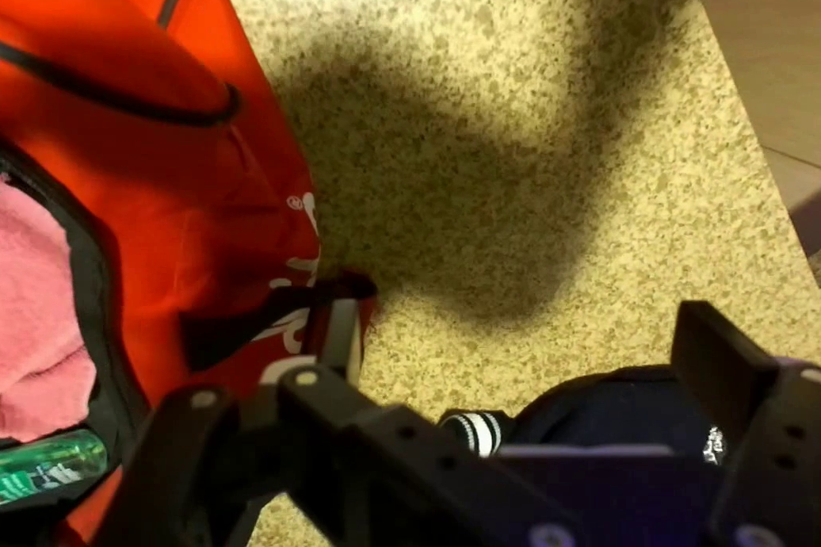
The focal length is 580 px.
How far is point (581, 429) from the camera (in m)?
0.46
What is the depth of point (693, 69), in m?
0.38
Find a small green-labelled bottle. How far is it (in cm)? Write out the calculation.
Position in the image: (32, 468)
Edges: (3, 450), (17, 499)
Size in the image = √((17 − 3)² + (499 − 450)²) = 51 px
Real size ≈ 3.5 cm
Distance from the camera = focal length × real size / size in the image = 580 × 3.5 / 51 = 39.8 cm
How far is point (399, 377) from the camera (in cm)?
44.7
